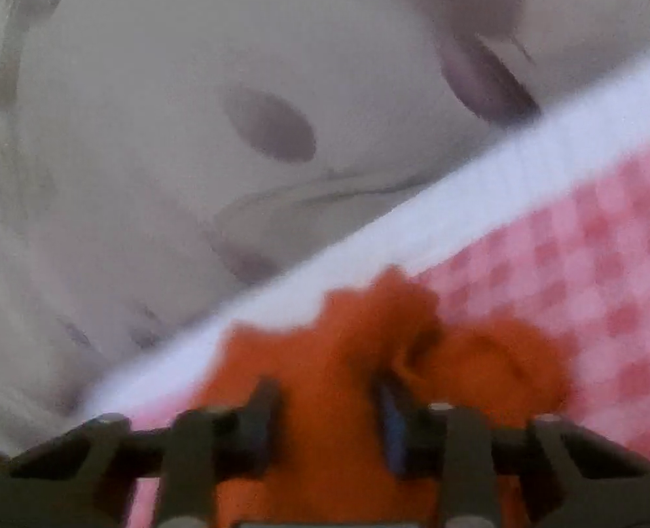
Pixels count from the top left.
Is the separation between point (603, 143) and the camera under 0.4 m? Yes.
Point (322, 129) is further than point (166, 467) by how much? About 0.305 m.
Can you tell if point (26, 199) is more than 0.6 m away from the camera? No.
Figure out whether point (556, 380) or point (300, 223) is nearer the camera. Point (556, 380).
I want to know how far point (223, 163) is from the camera. About 0.411 m.
Judging from the image, how far is point (603, 143) from point (223, 163)? About 0.303 m.
